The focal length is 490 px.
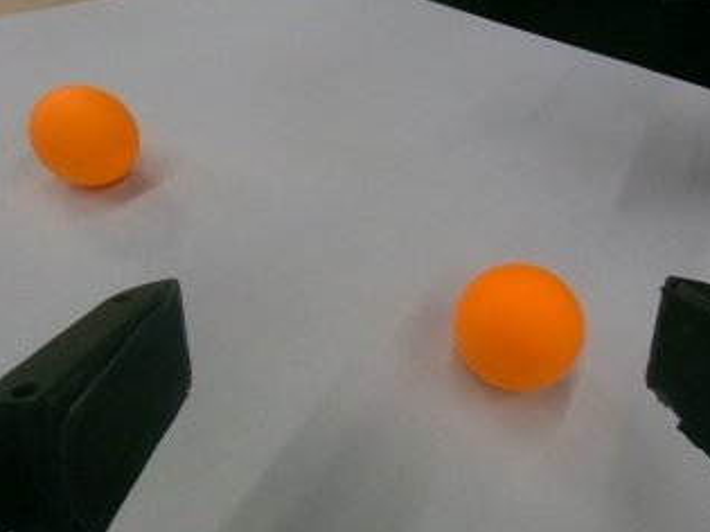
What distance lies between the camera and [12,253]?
0.183 m

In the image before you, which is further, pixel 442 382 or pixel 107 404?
pixel 442 382

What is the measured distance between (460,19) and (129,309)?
16.72 inches

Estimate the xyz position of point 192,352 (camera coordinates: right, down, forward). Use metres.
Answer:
(-0.053, 0.028, 0.160)

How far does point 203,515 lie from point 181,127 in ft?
0.635

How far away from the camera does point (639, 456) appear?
0.148m

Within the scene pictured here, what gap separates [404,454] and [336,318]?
53 mm

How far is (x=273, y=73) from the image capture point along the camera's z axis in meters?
0.308

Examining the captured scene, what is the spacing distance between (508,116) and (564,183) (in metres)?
0.069

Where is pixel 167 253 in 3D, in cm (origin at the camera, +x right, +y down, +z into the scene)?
(-7.2, -0.5, 19.0)

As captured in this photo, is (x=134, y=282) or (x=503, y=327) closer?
(x=503, y=327)

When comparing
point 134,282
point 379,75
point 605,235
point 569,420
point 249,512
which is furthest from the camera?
point 379,75

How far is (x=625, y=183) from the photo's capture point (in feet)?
0.841

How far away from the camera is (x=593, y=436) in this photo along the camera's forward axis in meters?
0.151

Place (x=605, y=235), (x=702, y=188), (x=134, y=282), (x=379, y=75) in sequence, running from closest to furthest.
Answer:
(x=134, y=282) → (x=605, y=235) → (x=702, y=188) → (x=379, y=75)

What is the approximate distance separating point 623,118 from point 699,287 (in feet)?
0.925

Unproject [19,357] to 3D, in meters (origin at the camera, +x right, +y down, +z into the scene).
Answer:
(-0.104, 0.028, 0.153)

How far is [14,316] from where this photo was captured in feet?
0.538

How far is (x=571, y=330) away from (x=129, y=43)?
0.318 metres

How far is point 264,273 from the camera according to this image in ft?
0.614

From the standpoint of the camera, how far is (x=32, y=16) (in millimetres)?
332

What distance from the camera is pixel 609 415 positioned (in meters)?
0.157
